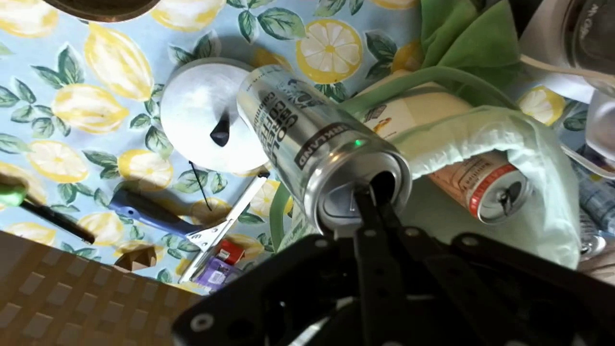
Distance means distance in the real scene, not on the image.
Operator: How far off is pixel (212,172) from pixel (433,130)? Roughly is fine. Write numbers in words.
Robot: Thirty-four centimetres.
Operator: Estimate depth: pixel (131,30). Roughly is fine. Write numbers in words.
Robot: Thirty-eight centimetres.
Operator: Of pixel (247,282) and pixel (212,172), which is a longer way from the camera?
Robot: Pixel (212,172).
Operator: How far off is pixel (155,192) from whoever took this picture? Roughly is fine. Write numbers in words.
Robot: Fifty-two centimetres.
Operator: Give me the range from the camera to pixel (588,207). Roughly is fine. Write numbers in words.
Robot: Forty-seven centimetres.
Operator: Guess how far pixel (517,191) is from the lens. Roughly is fine. Write numbers in words.
Robot: Thirty centimetres.
Operator: Estimate the true distance between pixel (517,191) and pixel (247,282). Roughly is fine. Write numbers in words.
Robot: Twenty-eight centimetres.
